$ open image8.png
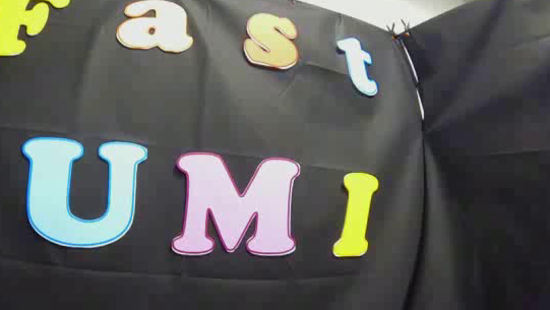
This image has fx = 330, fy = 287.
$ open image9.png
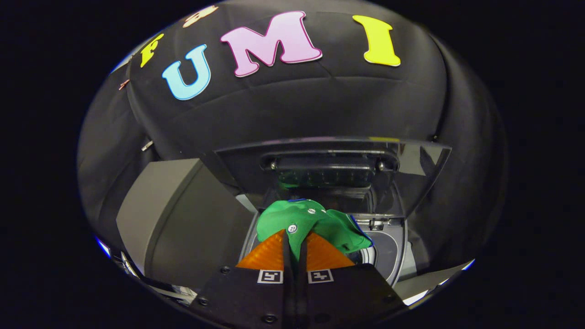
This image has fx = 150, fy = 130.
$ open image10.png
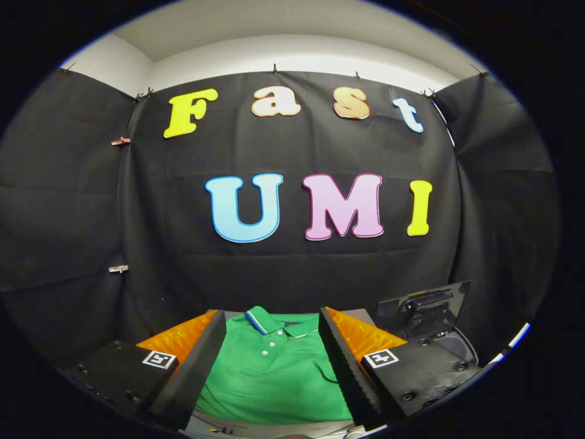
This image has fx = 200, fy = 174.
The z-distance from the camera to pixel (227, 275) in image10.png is 790 millimeters.
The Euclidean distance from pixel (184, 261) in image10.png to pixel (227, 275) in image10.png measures 211 millimeters.
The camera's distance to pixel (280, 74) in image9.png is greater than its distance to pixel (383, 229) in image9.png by 194 millimeters.
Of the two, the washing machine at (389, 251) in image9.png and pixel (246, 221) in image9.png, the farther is pixel (246, 221) in image9.png.
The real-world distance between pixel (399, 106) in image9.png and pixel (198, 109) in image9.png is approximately 991 millimeters.
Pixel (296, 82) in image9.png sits 491 millimeters from the camera.
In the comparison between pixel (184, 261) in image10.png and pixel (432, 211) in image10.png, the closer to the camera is pixel (184, 261) in image10.png.
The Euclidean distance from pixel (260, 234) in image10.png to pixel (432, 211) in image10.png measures 935 millimeters.
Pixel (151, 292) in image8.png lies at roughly 733 millimeters from the camera.
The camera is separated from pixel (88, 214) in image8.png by 700 millimeters.
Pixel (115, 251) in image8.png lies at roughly 713 millimeters from the camera.
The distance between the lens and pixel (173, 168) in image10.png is 745 millimeters.
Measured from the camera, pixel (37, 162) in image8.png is 661 millimeters away.
